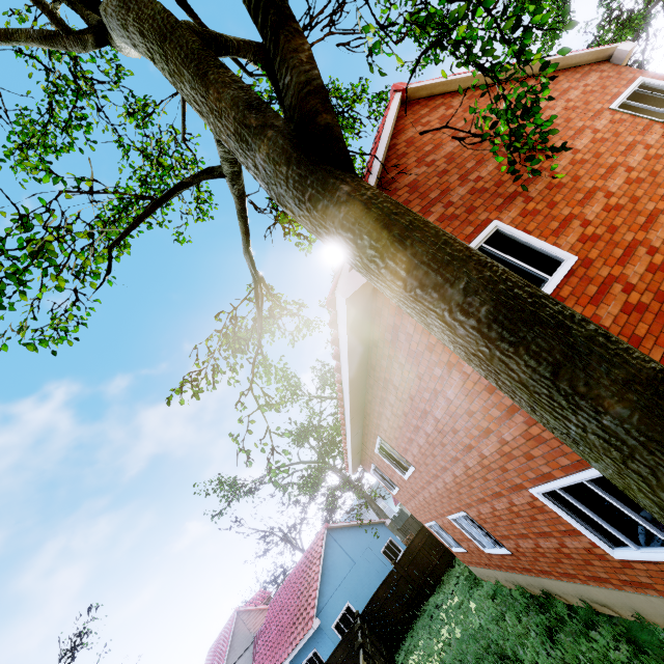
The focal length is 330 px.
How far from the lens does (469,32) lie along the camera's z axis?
444 centimetres

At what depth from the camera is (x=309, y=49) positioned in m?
2.47

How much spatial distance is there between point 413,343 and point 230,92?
400cm

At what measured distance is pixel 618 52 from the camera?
28.1 feet

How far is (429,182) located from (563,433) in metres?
5.85

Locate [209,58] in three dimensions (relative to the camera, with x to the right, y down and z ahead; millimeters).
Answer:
(-1012, -2250, 2732)

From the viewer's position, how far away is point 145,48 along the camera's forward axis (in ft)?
10.1

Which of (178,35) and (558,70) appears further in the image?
(558,70)

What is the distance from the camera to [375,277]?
211cm

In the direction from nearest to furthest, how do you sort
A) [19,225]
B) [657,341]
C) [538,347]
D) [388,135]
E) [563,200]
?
[538,347] < [657,341] < [19,225] < [563,200] < [388,135]

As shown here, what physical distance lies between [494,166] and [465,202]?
1345 mm

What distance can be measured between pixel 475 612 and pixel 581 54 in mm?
17383

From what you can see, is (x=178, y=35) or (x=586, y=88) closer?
(x=178, y=35)

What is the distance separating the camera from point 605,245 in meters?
5.27

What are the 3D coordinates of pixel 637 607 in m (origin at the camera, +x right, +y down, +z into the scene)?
(5.23, 4.72, 5.69)

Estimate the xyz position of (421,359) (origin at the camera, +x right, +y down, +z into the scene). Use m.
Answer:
(1.47, 0.45, 5.43)

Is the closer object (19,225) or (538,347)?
(538,347)

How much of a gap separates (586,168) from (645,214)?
144 cm

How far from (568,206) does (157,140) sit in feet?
35.3

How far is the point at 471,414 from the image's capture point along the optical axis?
5438mm

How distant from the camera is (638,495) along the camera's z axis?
5.27ft

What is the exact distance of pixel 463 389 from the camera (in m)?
5.13

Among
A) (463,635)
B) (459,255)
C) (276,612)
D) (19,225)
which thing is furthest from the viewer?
(276,612)
